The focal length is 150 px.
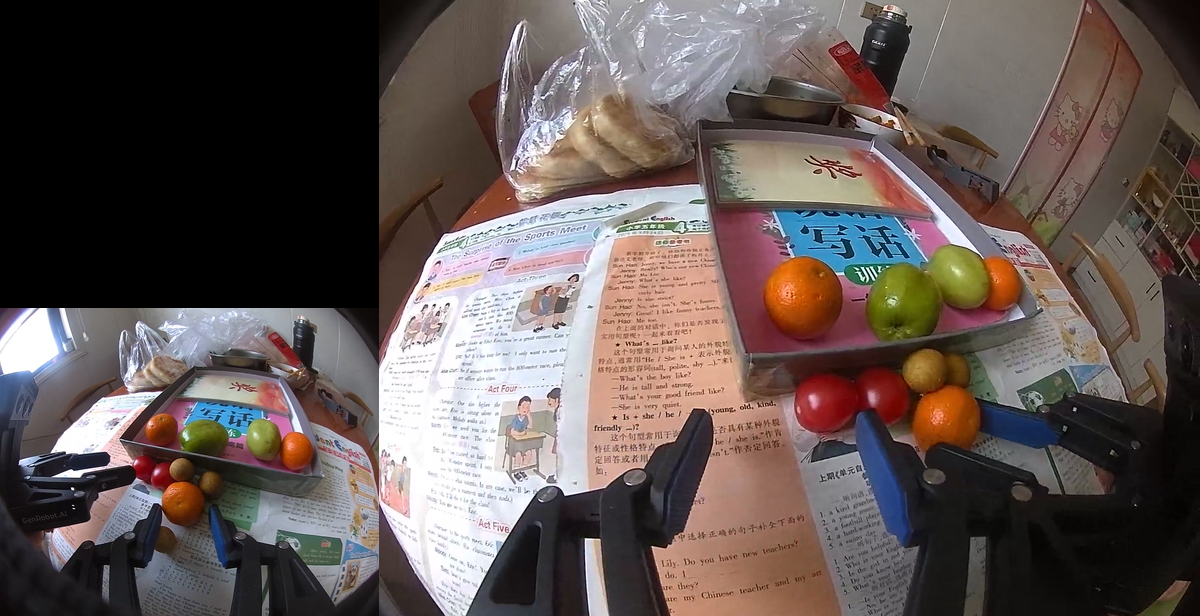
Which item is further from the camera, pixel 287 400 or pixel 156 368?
pixel 156 368

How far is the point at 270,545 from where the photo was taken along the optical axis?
0.068 meters

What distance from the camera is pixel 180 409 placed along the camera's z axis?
23.2 cm

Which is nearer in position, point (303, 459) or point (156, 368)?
point (303, 459)

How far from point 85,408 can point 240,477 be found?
108.6 cm

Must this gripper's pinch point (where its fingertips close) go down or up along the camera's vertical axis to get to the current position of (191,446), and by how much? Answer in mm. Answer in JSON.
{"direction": "up", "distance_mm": 59}

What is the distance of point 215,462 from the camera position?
0.124 meters

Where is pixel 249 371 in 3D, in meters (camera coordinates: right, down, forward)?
(0.153, -0.238, 0.269)

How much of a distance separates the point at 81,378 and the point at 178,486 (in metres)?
1.115

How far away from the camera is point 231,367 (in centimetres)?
28.3

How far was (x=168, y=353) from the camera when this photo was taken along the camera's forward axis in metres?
0.273

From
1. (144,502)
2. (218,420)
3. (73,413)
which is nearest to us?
(144,502)

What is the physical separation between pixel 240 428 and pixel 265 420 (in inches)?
1.99

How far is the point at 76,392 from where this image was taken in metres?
0.681

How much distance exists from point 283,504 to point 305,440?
69 millimetres

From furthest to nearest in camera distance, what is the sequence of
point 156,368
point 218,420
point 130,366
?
point 130,366
point 156,368
point 218,420

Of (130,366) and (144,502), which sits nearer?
(144,502)

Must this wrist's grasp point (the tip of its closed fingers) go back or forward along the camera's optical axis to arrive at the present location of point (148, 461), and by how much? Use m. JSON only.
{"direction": "forward", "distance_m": 0.025}

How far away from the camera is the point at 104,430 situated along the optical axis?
0.259m

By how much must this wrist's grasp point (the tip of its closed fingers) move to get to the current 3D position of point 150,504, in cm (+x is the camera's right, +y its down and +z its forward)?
(-3.9, 0.0, 1.9)

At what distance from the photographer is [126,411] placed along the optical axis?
0.953 feet

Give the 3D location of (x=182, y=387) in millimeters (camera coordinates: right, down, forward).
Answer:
(-9, -170, 268)

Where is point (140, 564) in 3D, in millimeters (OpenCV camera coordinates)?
(-25, 50, 63)

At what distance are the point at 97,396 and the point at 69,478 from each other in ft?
3.504

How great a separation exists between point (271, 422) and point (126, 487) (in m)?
0.180

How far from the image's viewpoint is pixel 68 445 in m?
0.266

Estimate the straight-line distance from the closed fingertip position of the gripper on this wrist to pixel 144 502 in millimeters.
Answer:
52
